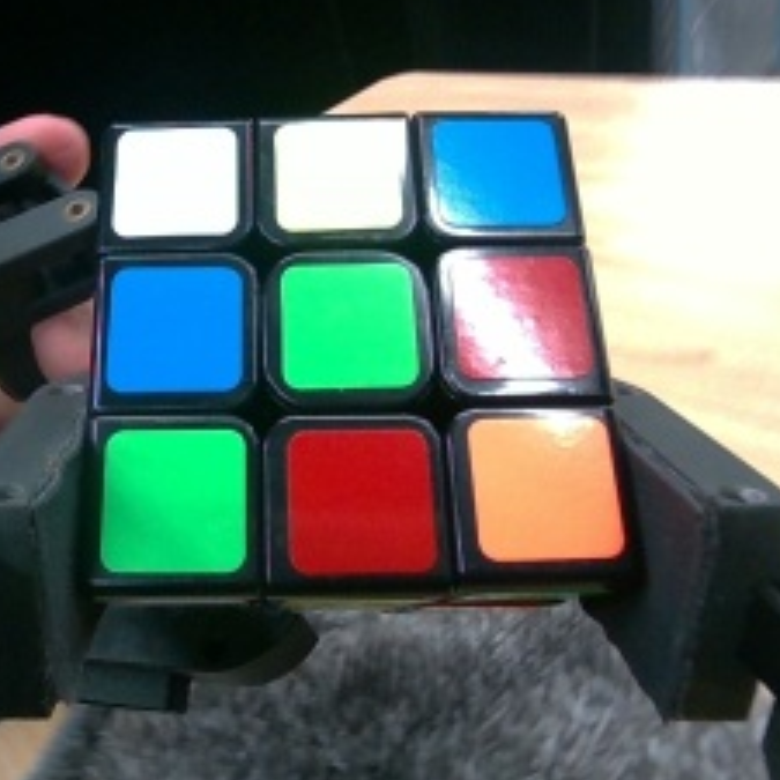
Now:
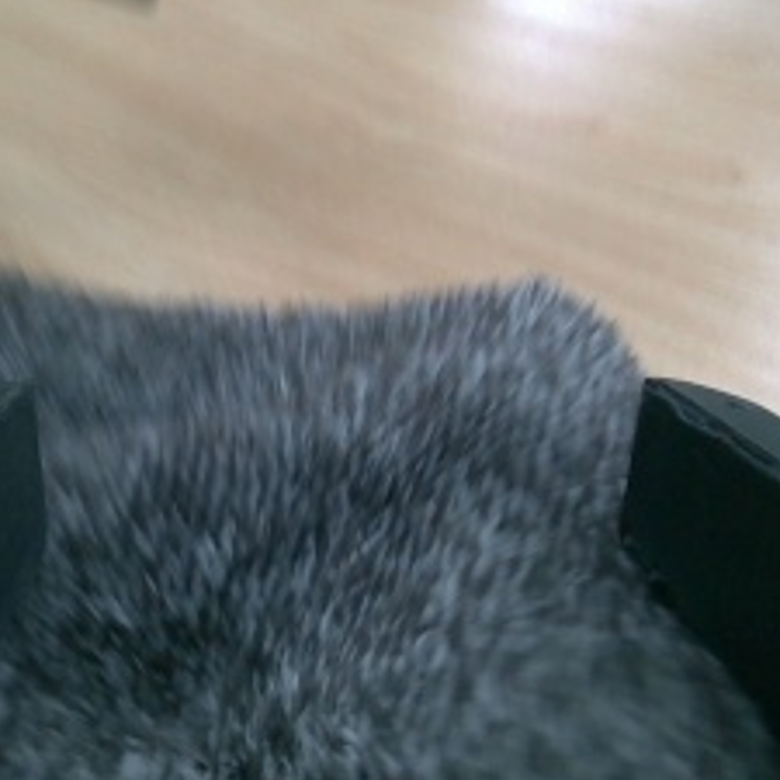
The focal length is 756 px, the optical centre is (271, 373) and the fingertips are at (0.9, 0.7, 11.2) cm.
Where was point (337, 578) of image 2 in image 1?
[476, 739]
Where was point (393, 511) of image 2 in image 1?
[512, 692]
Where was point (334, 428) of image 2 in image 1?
[468, 634]
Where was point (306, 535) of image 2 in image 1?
[454, 709]
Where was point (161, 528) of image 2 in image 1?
[360, 703]
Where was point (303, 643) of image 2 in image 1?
out of view
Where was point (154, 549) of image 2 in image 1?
[356, 717]
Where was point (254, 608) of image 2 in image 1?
[423, 758]
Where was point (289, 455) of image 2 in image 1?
[439, 654]
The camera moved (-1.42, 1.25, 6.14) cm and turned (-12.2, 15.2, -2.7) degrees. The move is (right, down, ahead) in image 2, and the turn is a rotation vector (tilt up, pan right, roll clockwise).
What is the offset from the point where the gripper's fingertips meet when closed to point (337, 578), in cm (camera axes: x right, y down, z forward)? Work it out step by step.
Match in image 1: (476, 739)
Lens distortion: small
Corrected for the turn = (476, 739) rotated by (12.2, -15.2, 2.7) degrees = (251, 552)
Parallax in x = 251 - 337 = -86 px
Pixels from centre = 251 - 271 = -20 px
Depth = (focal length · move right - pixels from centre · move ahead) / parallax = (756 · (-1.42) - (-20) · 6.14) / (-86) = (-1073.52 - (-122.8)) / (-86) = -950.72 / (-86) = 11.1 cm
Right of the camera = (x - centre x) · depth / focal length = (337 - 271) · 11.1 / 756 = 1.0 cm
Down from the camera = (y - centre y) · depth / focal length = (578 - 373) · 11.1 / 756 = 3.0 cm
From the fingertips = (right, down, depth) - fingertips = (1.0, 3.0, 11.1) - (0.9, 0.7, 11.2) = (0.1, 2.3, -0.1) cm
Between the fingers? no
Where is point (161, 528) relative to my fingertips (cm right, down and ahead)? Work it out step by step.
Match in image 1: (360, 703)
Lens distortion: small, but there's too little parallax to triangulate reliably
Depth ≈ 13.0 cm
Right of the camera = (x - centre x) · depth / focal length = (161 - 271) · 13.0 / 756 = -1.9 cm
Down from the camera = (y - centre y) · depth / focal length = (528 - 373) · 13.0 / 756 = 2.7 cm
From the fingertips = (right, down, depth) - fingertips = (-1.9, 2.7, 13.0) - (0.9, 0.7, 11.2) = (-2.8, 2.0, 1.8) cm
Between the fingers? no
